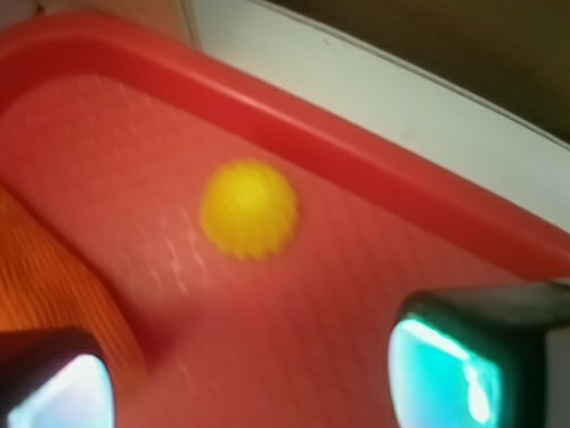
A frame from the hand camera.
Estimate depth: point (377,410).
~137 millimeters
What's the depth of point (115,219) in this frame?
~139 millimeters
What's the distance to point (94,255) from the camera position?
~137 millimeters
